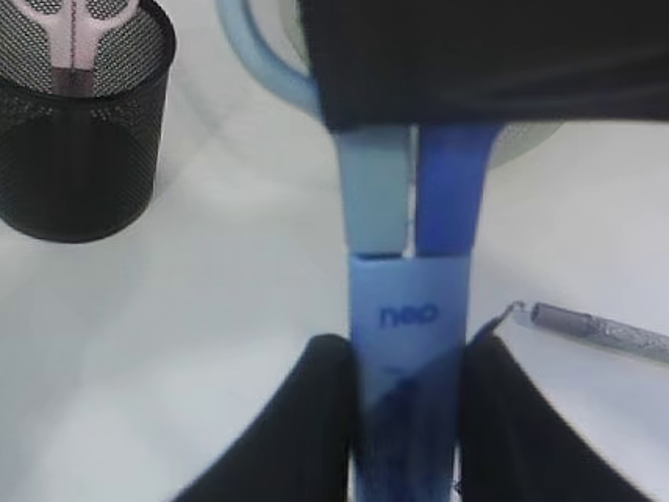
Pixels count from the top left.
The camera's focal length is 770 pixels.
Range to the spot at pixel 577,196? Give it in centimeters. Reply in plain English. The spot at pixel 577,196 has a depth from the camera of 49.4 cm.
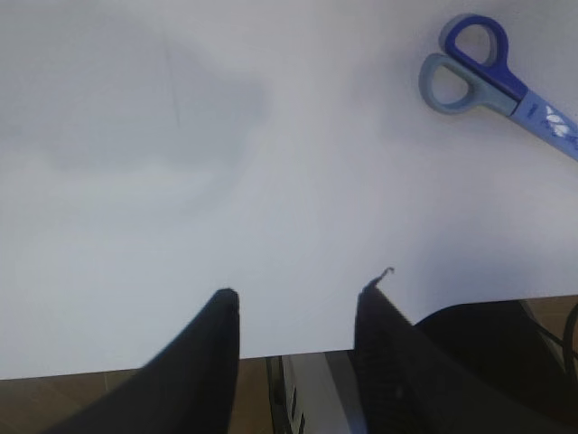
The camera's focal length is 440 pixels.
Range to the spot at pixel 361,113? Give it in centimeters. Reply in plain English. The spot at pixel 361,113 has a depth from the camera of 25.1 cm.
